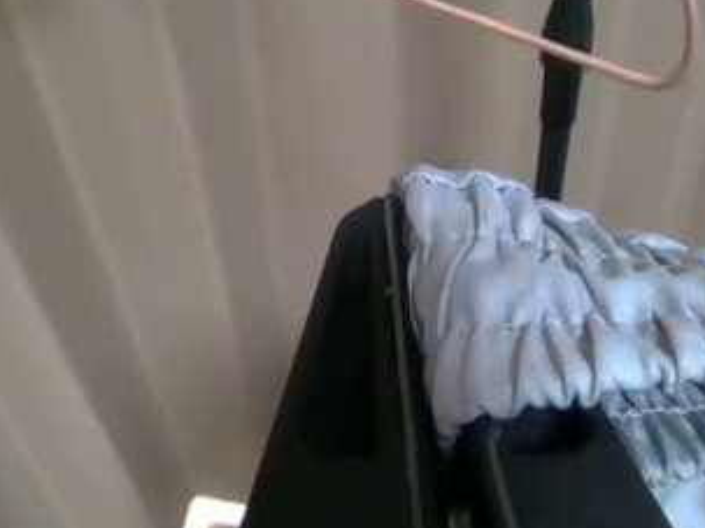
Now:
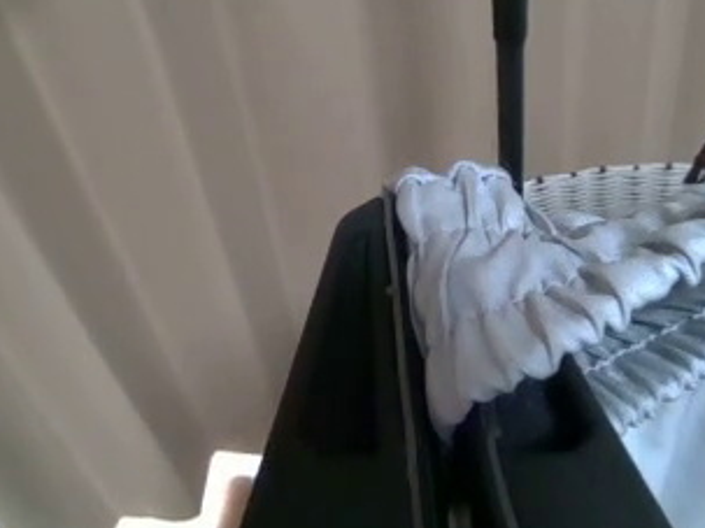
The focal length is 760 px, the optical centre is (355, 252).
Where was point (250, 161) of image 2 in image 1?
[263, 203]
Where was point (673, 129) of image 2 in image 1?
[693, 205]
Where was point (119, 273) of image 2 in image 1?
[113, 309]
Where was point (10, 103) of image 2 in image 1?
[14, 126]
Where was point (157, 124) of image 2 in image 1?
[169, 160]
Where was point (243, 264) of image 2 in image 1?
[245, 309]
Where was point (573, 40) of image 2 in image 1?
[609, 103]
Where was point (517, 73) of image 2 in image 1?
[566, 150]
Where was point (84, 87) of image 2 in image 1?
[96, 114]
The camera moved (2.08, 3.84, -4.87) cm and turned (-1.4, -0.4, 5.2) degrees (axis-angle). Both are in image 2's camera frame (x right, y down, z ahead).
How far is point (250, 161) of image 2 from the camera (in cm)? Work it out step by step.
In image 1: (263, 203)
Lens distortion: small
Corrected for the turn = (263, 203) rotated by (1.4, 0.4, -5.2) degrees = (263, 193)
Parallax in y = 193 − 161 = 32 px
Pixels from centre = 193 − 252 = -59 px
Depth = (focal length × move down − pixels from centre × move ahead) / parallax = (760 × 3.84 − (-59) × (-4.87)) / 32 = (2918.4 − 287.33) / 32 = 2631.07 / 32 = 82.2 cm
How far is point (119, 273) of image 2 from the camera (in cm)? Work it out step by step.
In image 1: (113, 309)
Lens distortion: small
Corrected for the turn = (113, 309) rotated by (1.4, 0.4, -5.2) degrees = (125, 312)
Parallax in y = 312 − 273 = 39 px
Pixels from centre = 312 − 252 = 60 px
Depth = (focal length × move down − pixels from centre × move ahead) / parallax = (760 × 3.84 − 60 × (-4.87)) / 39 = (2918.4 − (-292.2)) / 39 = 3210.6 / 39 = 82.3 cm
